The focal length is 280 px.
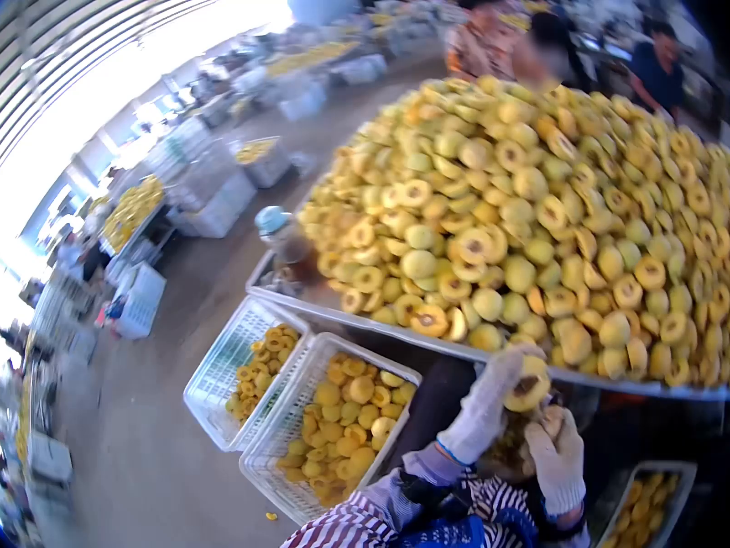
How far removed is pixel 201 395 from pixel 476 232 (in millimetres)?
1092

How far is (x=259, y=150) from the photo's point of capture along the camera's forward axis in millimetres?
1982

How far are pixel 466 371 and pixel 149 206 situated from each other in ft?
7.83

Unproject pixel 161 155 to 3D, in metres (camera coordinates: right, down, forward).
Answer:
(-1.591, -0.940, 1.636)

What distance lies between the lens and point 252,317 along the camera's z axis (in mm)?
1067

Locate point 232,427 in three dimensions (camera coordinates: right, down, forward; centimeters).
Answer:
(-49.1, 59.1, 86.8)

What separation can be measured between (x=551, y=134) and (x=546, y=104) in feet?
0.36

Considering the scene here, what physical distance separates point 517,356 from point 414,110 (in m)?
0.67

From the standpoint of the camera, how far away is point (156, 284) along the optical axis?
1665mm

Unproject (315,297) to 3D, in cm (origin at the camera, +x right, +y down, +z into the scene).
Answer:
(-13.9, 6.5, 78.2)

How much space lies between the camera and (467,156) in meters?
0.56

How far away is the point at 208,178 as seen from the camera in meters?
1.76

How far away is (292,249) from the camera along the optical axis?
68.9cm

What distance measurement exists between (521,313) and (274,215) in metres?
0.59

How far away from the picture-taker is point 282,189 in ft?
6.68

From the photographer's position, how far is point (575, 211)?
0.45 m

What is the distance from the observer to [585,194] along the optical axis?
0.43 metres
